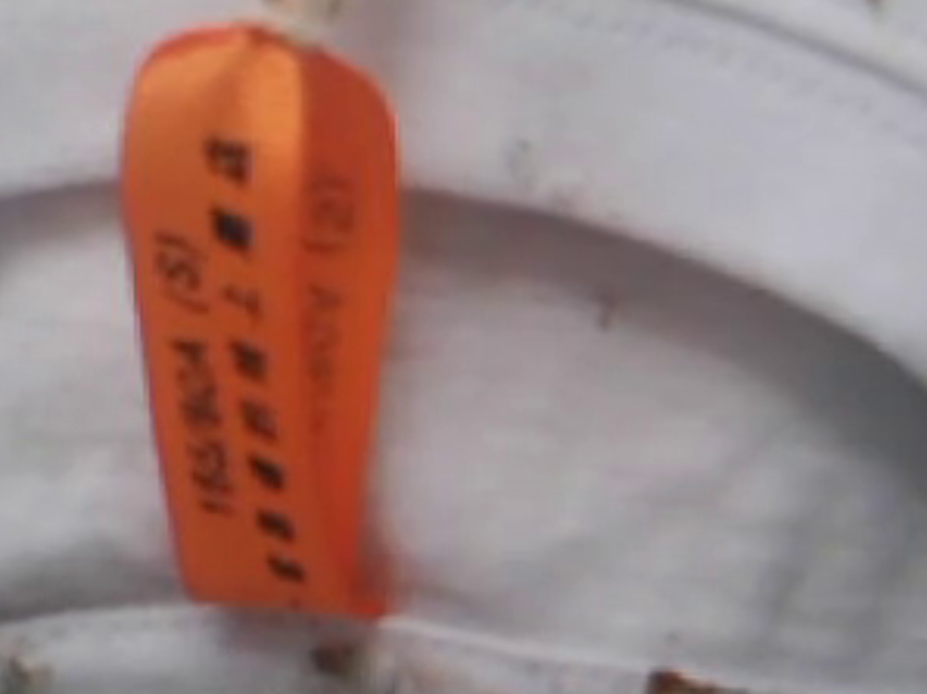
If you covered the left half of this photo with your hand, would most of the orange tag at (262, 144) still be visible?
No.
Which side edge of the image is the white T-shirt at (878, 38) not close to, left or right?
Left.
